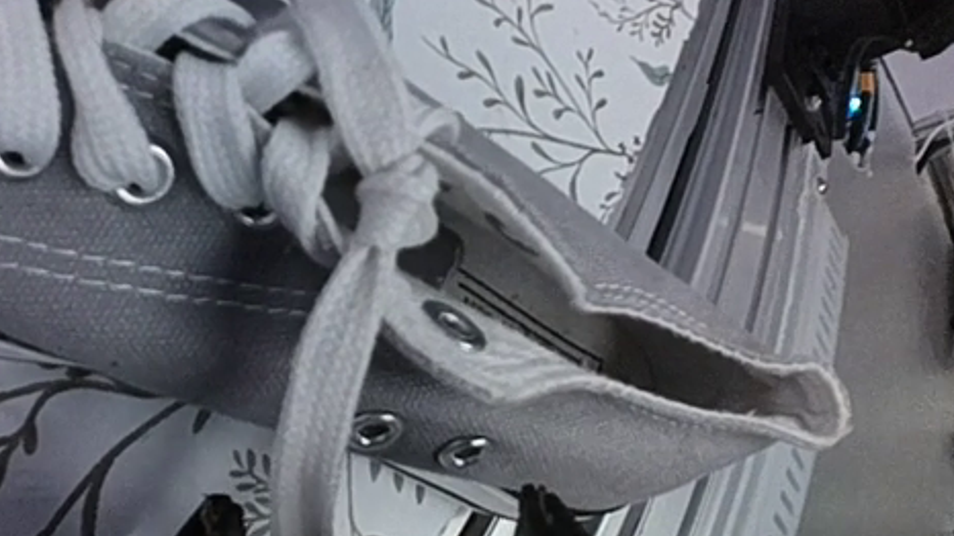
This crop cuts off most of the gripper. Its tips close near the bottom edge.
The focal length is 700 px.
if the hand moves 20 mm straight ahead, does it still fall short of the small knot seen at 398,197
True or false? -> False
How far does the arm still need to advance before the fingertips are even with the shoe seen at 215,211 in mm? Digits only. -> 15
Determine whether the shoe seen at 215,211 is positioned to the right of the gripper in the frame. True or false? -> False
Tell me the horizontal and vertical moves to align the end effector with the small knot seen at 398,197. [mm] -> 2 right; 51 up
